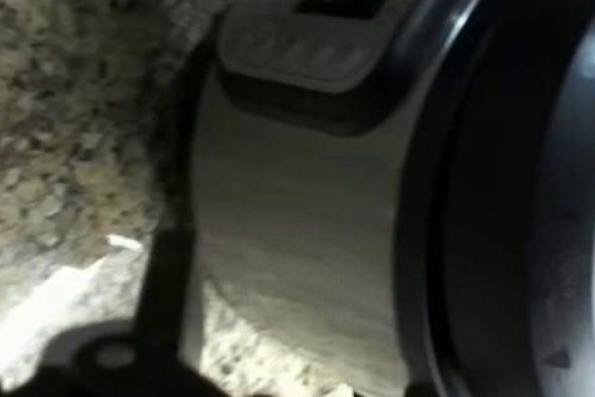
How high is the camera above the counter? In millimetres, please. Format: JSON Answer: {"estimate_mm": 401}
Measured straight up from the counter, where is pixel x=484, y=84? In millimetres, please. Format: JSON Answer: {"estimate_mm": 196}
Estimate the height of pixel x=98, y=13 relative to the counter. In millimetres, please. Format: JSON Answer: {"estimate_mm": 0}
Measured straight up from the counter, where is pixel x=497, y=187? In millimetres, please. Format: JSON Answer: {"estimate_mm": 210}
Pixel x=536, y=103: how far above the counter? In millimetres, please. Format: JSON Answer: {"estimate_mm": 217}
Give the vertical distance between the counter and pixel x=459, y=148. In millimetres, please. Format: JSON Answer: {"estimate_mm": 192}
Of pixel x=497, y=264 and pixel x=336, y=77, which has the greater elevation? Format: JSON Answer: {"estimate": "pixel x=497, y=264"}
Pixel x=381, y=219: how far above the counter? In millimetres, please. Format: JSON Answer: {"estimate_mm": 169}
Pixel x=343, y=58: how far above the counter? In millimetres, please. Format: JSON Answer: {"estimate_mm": 139}
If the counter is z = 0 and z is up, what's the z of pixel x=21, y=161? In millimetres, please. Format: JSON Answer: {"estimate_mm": 0}
